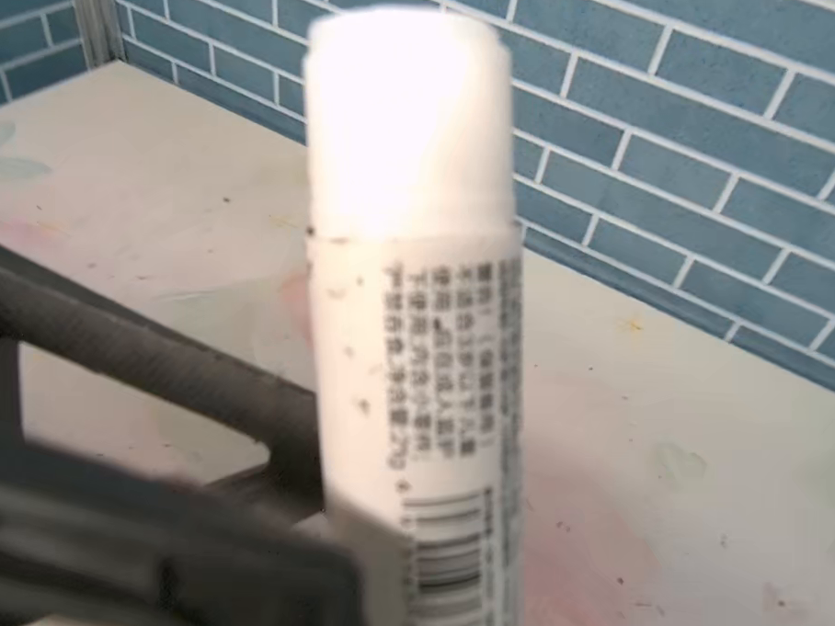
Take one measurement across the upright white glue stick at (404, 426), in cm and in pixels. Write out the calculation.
True span: about 2.3 cm
Opposite edges: (318, 428), (521, 425)
Span in the image = sqrt((521 - 318)^2 + (428 - 425)^2) = 203 px
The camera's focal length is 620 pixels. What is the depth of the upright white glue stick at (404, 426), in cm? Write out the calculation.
Distance = focal length * true span / span in the image = 620 * 2.3 / 203 = 7.0 cm
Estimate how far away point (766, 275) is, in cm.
53.9
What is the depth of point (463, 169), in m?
0.063
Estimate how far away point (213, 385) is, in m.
0.101
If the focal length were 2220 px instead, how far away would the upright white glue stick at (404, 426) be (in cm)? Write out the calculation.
Distance = focal length * true span / span in the image = 2220 * 2.3 / 203 = 25.2 cm
